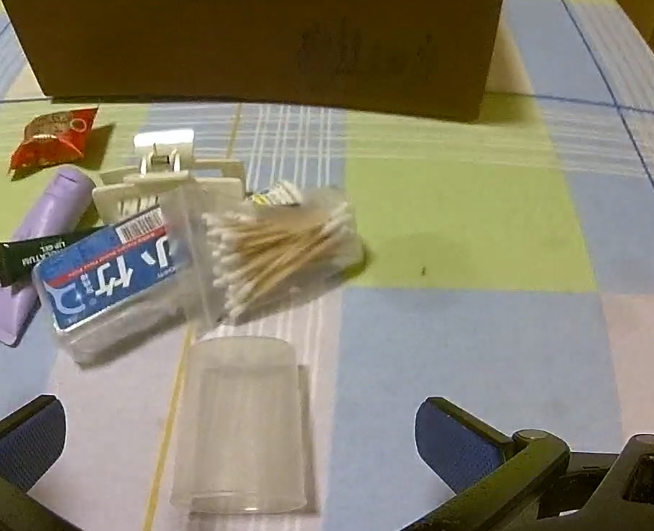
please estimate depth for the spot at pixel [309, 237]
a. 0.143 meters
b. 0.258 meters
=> b
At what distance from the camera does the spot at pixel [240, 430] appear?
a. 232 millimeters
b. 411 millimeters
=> a
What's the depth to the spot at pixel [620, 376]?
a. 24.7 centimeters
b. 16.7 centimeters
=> a
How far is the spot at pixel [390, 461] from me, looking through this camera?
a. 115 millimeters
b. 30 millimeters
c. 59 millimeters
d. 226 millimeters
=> d
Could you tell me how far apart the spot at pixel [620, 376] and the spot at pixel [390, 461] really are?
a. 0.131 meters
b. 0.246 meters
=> a
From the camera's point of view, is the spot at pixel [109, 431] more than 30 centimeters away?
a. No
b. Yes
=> a
